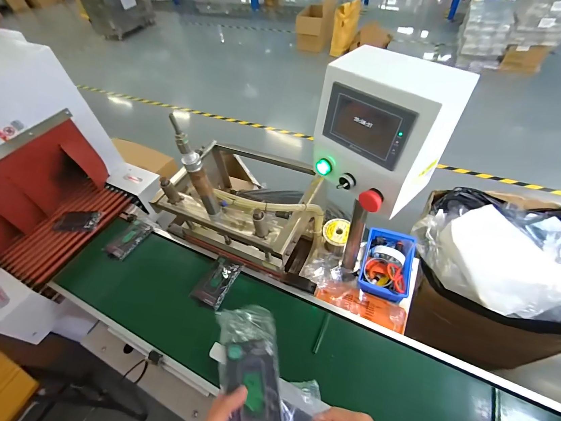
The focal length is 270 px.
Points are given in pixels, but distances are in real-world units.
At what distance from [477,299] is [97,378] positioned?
154.6 centimetres

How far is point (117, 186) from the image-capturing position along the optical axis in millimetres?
1050

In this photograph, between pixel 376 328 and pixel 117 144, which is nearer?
pixel 376 328

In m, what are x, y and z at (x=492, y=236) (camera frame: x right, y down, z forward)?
(0.736, 0.092, 0.928)

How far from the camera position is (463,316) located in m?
1.116

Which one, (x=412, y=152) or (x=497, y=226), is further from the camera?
(x=497, y=226)

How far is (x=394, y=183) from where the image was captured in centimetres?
40.6

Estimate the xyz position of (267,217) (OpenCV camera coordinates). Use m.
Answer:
(-0.042, 0.024, 0.875)

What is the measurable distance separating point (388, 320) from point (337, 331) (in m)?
0.142

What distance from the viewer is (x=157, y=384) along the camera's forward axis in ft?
2.247

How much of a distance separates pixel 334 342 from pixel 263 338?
15.76 inches

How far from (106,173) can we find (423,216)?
4.077ft

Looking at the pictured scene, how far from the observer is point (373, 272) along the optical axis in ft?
2.519

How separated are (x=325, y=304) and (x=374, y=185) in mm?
398

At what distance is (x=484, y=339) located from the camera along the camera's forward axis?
107.5cm

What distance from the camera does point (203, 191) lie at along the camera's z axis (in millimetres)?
567

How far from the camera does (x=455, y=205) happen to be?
1.179 meters

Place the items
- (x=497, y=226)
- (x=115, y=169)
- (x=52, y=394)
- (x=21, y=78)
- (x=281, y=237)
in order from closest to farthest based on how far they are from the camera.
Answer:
(x=281, y=237)
(x=21, y=78)
(x=497, y=226)
(x=115, y=169)
(x=52, y=394)

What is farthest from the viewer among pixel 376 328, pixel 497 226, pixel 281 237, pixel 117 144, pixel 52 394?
pixel 117 144

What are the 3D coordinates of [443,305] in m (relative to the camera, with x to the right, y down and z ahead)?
(0.721, 0.421, 1.172)

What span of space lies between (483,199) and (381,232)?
584mm

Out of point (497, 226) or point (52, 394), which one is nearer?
point (497, 226)

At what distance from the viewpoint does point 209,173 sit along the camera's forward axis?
0.871 m
